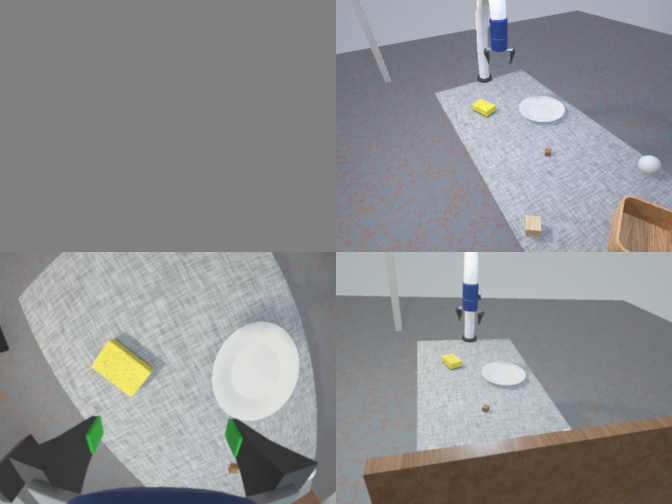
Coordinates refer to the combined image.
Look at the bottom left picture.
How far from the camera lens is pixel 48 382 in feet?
3.984

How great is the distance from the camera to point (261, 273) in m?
0.270

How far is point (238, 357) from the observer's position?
1.057 feet

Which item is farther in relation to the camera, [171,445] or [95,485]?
[95,485]

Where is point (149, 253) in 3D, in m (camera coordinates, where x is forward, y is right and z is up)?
(0.265, -0.035, 0.238)

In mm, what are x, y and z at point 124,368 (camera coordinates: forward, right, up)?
(297, -77, 17)

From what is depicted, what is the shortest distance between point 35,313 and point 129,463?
1.473ft

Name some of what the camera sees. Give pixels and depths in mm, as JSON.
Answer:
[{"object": "plate", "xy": [255, 371], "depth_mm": 331}, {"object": "cube", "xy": [232, 468], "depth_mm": 395}, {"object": "sponge", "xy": [122, 367], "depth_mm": 296}]

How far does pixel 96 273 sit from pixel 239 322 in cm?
30.1

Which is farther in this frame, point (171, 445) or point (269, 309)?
point (171, 445)

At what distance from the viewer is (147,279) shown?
28.3 centimetres

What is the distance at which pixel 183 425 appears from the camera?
0.375 meters

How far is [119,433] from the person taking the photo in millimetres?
385

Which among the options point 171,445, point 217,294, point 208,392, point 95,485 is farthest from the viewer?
point 95,485

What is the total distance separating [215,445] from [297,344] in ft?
1.036

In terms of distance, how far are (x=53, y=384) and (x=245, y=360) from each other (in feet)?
4.703

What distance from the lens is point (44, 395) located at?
1.255m

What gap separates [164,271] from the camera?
0.278 m
